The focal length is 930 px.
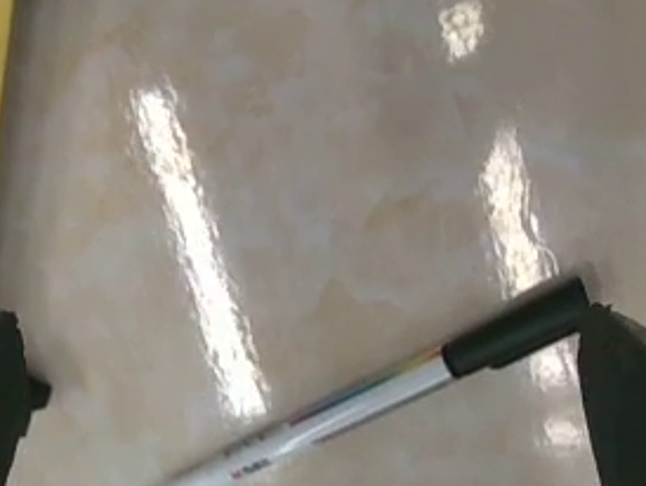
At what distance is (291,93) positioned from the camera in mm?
260

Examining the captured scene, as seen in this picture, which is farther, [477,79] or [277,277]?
[277,277]

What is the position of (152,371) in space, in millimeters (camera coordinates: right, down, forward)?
(-56, 42, 305)

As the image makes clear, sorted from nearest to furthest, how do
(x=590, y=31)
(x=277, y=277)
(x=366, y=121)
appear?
(x=590, y=31) → (x=366, y=121) → (x=277, y=277)

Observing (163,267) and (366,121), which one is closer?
(366,121)

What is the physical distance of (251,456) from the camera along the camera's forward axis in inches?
11.86

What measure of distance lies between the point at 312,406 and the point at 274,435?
0.018m

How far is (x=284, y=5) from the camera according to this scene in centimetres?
25.3

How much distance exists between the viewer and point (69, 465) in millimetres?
330

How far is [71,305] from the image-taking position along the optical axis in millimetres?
309

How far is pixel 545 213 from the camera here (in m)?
0.245

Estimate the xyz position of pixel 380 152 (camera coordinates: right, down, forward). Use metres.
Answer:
(0.016, -0.025, 0.256)

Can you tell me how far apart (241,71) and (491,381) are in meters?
0.113

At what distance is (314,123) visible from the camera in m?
0.260

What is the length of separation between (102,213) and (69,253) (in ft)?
0.067

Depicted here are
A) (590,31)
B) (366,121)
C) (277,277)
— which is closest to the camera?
(590,31)

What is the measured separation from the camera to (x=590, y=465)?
0.262 metres

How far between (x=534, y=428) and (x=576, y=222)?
62mm

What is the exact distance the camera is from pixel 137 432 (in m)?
0.315

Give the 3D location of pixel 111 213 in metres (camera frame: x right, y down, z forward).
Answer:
(-0.067, -0.010, 0.292)
